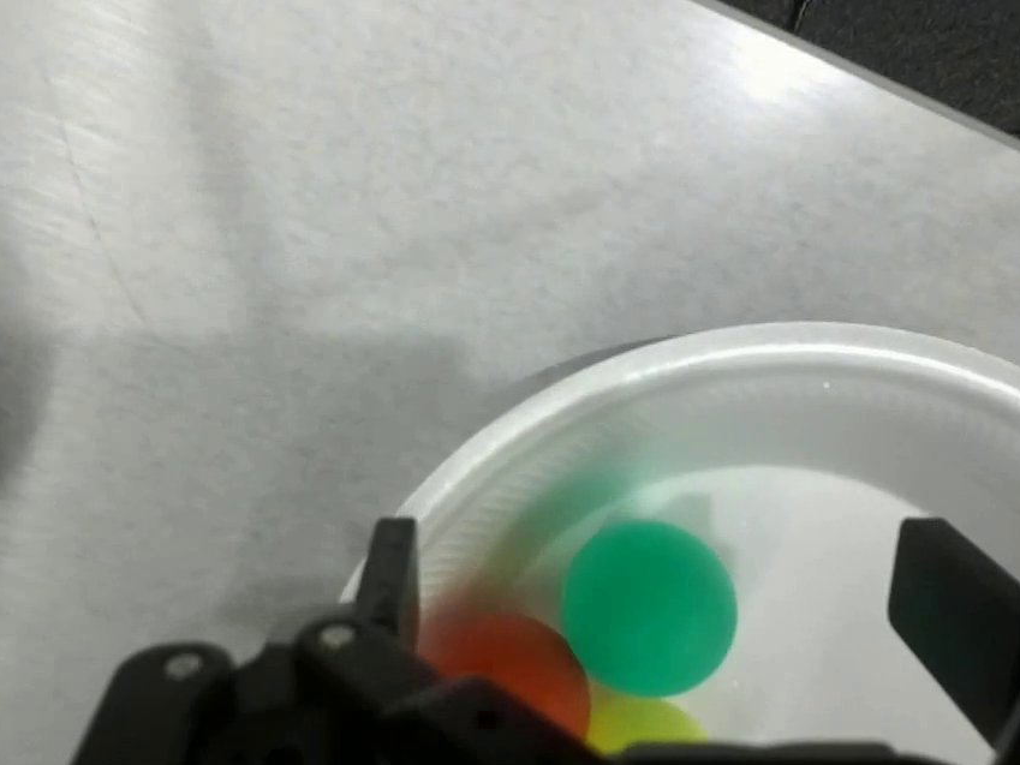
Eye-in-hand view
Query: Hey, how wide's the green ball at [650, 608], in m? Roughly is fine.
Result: 0.04 metres.
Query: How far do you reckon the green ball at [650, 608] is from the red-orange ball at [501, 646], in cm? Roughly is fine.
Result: 3 centimetres.
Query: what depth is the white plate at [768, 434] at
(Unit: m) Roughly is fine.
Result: 0.20 metres.
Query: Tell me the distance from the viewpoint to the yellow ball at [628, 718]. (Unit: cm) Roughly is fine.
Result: 21 centimetres.
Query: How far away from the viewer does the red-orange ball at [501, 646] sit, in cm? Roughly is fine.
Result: 20 centimetres.
